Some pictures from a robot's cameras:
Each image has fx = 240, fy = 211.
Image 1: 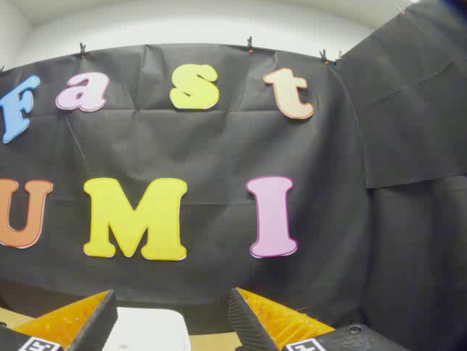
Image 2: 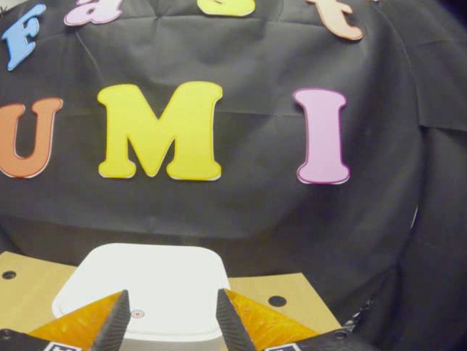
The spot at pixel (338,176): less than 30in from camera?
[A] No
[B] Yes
B
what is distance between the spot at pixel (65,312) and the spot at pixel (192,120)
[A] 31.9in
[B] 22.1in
B
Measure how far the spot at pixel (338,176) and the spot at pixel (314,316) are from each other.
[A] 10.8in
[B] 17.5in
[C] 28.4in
B
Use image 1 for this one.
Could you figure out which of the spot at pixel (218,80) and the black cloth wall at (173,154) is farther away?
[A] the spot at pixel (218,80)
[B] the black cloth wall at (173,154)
A
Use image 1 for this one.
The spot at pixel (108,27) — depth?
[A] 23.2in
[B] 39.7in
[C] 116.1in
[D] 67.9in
B
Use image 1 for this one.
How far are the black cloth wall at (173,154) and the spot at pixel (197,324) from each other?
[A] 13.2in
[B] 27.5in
B
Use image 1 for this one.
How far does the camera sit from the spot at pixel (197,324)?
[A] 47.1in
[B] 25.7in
B
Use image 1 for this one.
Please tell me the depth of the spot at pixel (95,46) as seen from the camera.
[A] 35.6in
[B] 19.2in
A
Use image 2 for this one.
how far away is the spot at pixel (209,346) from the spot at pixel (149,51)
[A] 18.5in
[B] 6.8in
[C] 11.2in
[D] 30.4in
D
